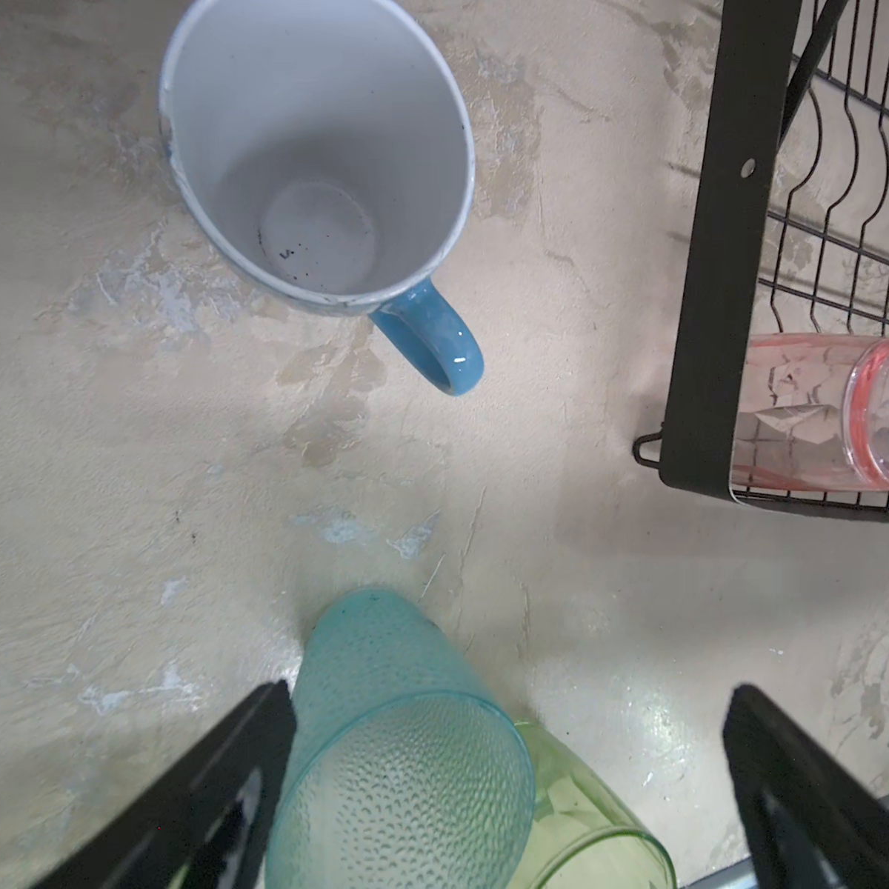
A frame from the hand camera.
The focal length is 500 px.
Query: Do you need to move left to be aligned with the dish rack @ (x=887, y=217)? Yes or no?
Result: no
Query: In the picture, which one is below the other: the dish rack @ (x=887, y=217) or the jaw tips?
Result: The jaw tips appear below the dish rack @ (x=887, y=217) in the picture.
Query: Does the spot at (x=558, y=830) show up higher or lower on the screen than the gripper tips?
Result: The spot at (x=558, y=830) is lower in the picture.
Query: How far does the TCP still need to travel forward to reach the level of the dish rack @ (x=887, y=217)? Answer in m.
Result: I'd say 0.33 m.
